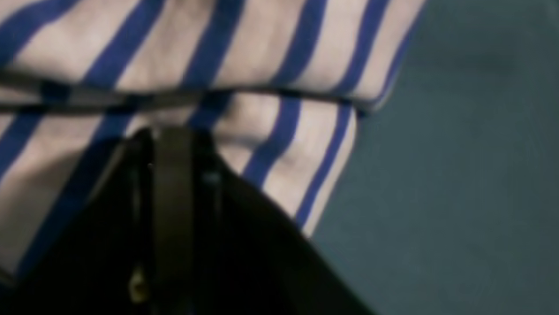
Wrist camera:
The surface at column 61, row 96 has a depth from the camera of 11.1 cm.
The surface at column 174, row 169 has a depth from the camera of 9.1 cm.
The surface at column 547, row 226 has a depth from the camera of 17.6 cm.
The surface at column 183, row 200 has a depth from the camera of 9.0 cm.
